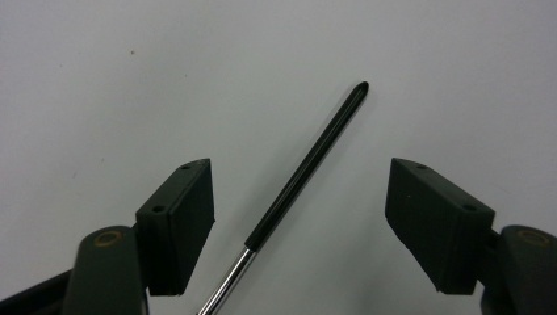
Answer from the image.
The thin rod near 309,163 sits 6in from the camera.
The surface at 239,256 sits 6in from the camera.
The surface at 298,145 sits 6in from the camera.
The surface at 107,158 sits 6in from the camera.
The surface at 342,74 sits 6in from the camera.
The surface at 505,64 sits 6in from the camera.
